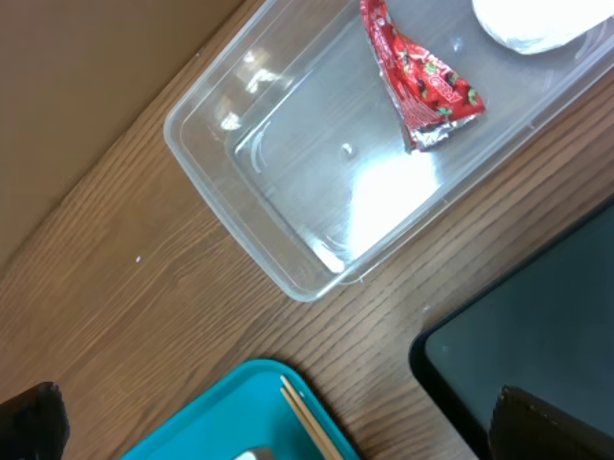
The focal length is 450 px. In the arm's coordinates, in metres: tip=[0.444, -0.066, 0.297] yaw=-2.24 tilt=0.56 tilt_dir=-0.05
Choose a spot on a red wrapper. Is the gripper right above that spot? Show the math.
Red wrapper: pixel (437, 102)
Spot straight below the gripper: (400, 292)
Error right in the image ≈ 0.031 m
Error up in the image ≈ 0.157 m
Image right, in the arm's axes = (cos(yaw), sin(yaw)) = (cos(-2.24), sin(-2.24)) = (-0.620, -0.784)
Image up, in the arm's axes = (-sin(yaw), cos(yaw)) = (0.784, -0.620)
Move = error right · image right + error up · image up = 0.031 · (-0.620, -0.784) + 0.157 · (0.784, -0.620) = (0.104, -0.122) m
New position = tip + move = (0.444, -0.066) + (0.104, -0.122) = (0.548, -0.188) m
Length of the move = √(0.104² + (-0.122)²) = 0.160 m
Lined up (within 0.02 m)? 0.160 ≥ 0.02, so no
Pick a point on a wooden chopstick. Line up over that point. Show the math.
Wooden chopstick: pixel (317, 434)
Spot straight below the gripper: (400, 292)
Error right in the image ≈ -0.072 m
Error up in the image ≈ -0.131 m
Image right, in the arm's axes = (cos(yaw), sin(yaw)) = (cos(-2.24), sin(-2.24)) = (-0.620, -0.784)
Image up, in the arm's axes = (-sin(yaw), cos(yaw)) = (0.784, -0.620)
Move = error right · image right + error up · image up = -0.072 · (-0.620, -0.784) + (-0.131) · (0.784, -0.620) = (-0.058, 0.138) m
New position = tip + move = (0.444, -0.066) + (-0.058, 0.138) = (0.386, 0.072) m
Length of the move = √((-0.058)² + 0.138²) = 0.150 m
Lined up before moving (within 0.02 m)? 0.150 ≥ 0.02, so no
